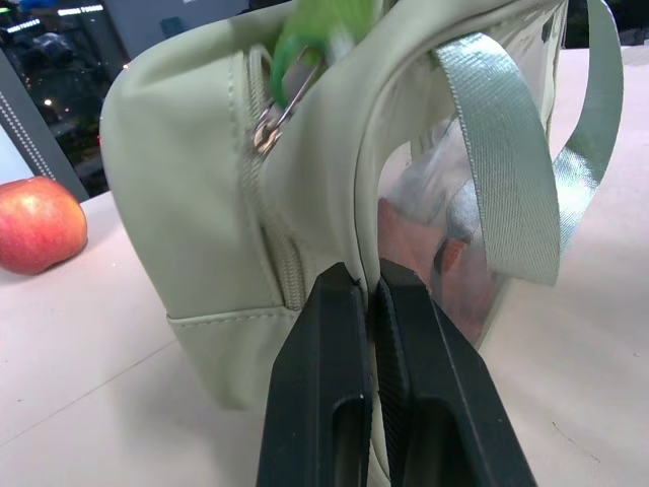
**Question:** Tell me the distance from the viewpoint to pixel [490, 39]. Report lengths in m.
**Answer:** 0.082

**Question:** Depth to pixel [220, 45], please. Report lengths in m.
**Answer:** 0.112

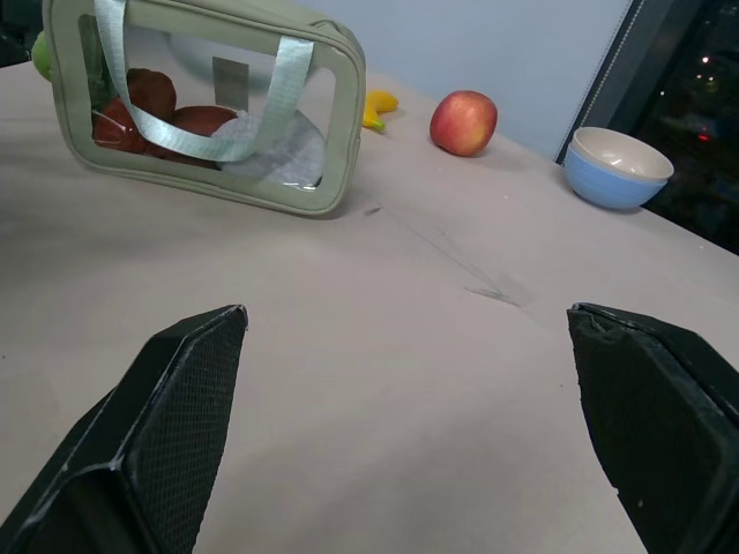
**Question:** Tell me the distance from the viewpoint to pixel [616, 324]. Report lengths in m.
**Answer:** 0.084

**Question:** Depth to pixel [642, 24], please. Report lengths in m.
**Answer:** 0.752

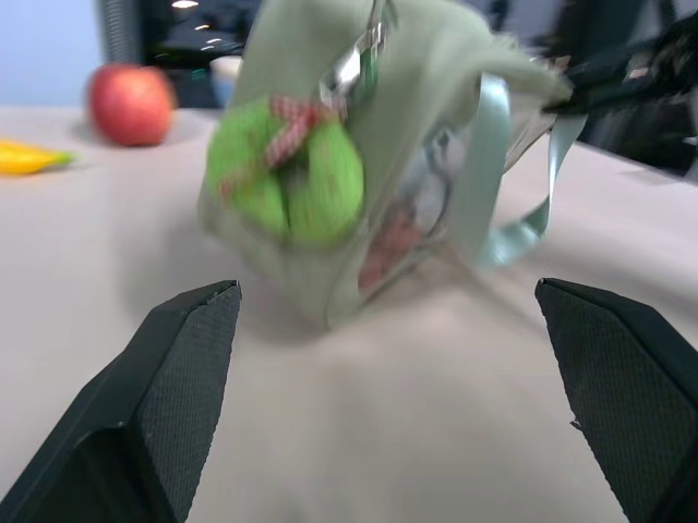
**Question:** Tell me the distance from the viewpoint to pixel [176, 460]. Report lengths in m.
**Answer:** 0.066

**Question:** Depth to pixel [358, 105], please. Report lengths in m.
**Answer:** 0.170

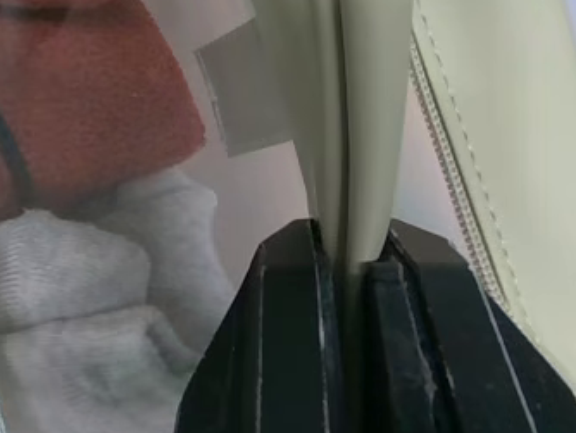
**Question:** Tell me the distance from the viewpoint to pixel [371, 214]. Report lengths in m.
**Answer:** 0.075

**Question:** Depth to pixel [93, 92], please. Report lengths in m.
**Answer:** 0.155

